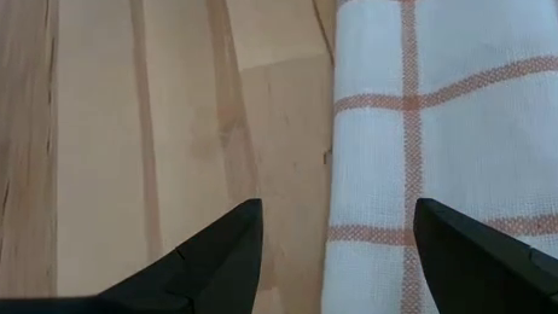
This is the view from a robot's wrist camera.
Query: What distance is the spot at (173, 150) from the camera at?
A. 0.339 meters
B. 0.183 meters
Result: B.
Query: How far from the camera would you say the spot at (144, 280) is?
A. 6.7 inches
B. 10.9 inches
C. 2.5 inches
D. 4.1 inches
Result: C.
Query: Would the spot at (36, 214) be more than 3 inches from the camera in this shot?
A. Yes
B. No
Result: A.
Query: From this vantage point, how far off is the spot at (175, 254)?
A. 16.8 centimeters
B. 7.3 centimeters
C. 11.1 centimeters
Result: B.
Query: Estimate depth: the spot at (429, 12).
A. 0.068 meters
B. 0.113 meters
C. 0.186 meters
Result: C.
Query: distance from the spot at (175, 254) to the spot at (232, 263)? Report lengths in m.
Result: 0.010 meters
